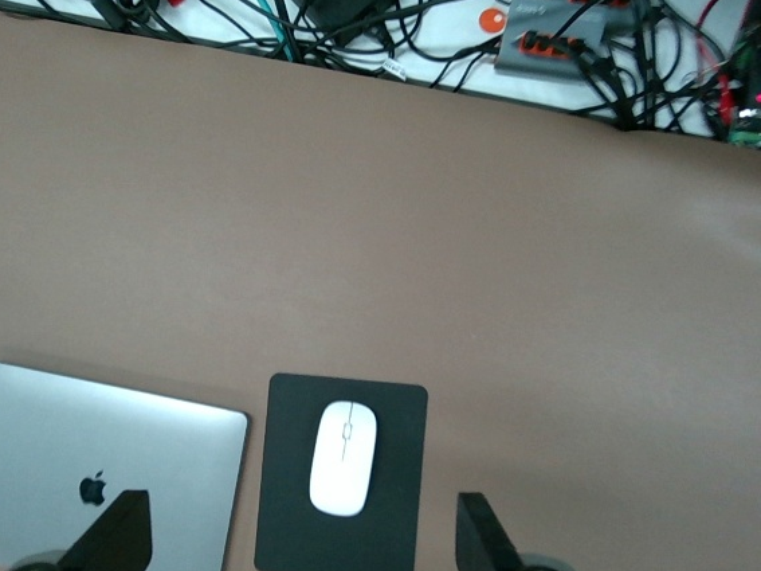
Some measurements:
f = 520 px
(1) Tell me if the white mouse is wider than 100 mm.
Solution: No.
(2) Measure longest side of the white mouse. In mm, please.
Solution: 115 mm.
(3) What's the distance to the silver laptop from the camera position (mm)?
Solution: 556 mm.
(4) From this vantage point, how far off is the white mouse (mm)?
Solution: 520 mm.
